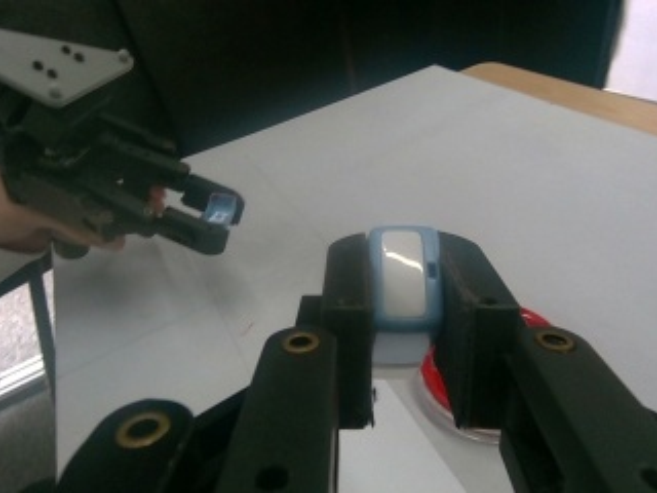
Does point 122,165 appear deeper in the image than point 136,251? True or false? false
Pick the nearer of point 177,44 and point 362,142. point 362,142
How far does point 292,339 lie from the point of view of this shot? ~7.2 cm
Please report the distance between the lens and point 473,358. ~7.3 cm
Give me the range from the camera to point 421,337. ~8.7 cm
